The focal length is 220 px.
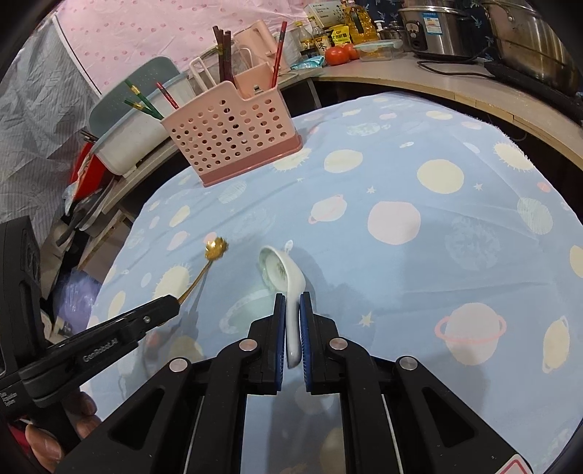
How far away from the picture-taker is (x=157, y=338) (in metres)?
0.191

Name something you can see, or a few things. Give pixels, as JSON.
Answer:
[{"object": "white ceramic spoon", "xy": [282, 277]}]

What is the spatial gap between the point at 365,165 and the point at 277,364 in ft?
0.755

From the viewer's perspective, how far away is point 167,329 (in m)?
0.194

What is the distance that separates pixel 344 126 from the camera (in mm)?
323

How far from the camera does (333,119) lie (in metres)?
0.359

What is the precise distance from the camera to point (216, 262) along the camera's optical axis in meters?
0.229

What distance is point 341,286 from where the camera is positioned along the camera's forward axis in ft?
0.525

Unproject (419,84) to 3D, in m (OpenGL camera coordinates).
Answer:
(0.240, 0.308, -0.299)

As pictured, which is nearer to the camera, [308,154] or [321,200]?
[321,200]

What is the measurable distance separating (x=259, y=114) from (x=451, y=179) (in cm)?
26.1

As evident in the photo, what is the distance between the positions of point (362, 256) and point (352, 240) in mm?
19

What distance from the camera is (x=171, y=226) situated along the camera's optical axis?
326mm

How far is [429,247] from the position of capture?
150mm

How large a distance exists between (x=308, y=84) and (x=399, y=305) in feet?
2.348

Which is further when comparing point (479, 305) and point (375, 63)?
point (375, 63)

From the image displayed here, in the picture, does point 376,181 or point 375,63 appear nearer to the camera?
point 376,181

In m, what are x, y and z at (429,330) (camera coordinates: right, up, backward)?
(0.085, -0.053, -0.115)
